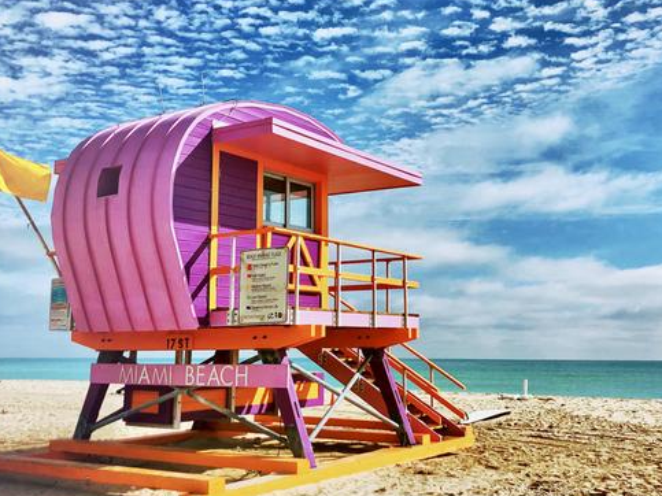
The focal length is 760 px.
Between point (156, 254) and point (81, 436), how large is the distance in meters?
4.22

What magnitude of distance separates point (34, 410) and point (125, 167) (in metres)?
15.9

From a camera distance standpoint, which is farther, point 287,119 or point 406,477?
point 287,119

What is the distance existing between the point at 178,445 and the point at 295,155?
6314 mm

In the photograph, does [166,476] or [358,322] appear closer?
[166,476]

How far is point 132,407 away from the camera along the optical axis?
13.3 m

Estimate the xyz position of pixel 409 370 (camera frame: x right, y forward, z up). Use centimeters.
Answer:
(163, 1580, -255)

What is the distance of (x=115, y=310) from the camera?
1255 centimetres

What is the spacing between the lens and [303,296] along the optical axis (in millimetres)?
13065

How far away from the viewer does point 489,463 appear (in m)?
12.7

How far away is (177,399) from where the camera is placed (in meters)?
12.7

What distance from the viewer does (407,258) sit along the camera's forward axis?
1408 cm

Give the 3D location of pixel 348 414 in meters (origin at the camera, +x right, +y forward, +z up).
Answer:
(0.54, 23.09, -5.04)

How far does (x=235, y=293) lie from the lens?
38.0ft

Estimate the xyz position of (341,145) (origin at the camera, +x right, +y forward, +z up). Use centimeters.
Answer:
(19, 1327, 177)

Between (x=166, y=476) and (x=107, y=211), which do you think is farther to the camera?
(x=107, y=211)

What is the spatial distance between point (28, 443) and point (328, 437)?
6.49 metres

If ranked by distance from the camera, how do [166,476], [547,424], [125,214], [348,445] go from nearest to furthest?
[166,476]
[125,214]
[348,445]
[547,424]

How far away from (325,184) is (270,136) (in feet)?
8.82

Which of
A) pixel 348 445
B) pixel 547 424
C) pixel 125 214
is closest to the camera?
pixel 125 214

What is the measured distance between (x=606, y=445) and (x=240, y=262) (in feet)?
28.6

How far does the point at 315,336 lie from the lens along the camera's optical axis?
1113 centimetres

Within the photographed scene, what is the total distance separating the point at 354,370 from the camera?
1413cm
